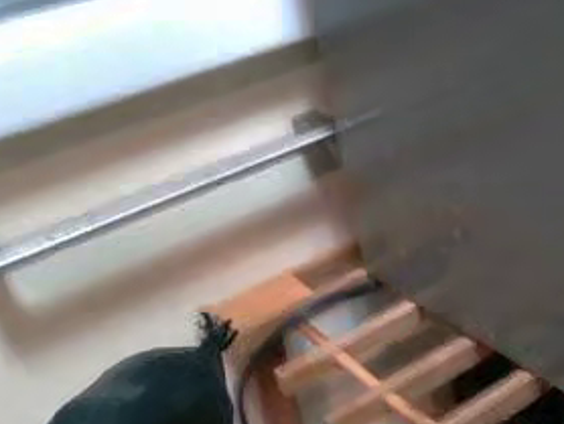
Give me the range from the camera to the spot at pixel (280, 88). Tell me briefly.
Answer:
The depth is 45 cm.
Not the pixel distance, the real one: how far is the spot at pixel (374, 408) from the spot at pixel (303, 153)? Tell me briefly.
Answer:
That's roughly 14 cm.
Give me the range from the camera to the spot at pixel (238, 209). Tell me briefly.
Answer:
That's 45 cm.
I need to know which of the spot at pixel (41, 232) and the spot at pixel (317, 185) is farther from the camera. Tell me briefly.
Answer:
The spot at pixel (317, 185) sits farther back.
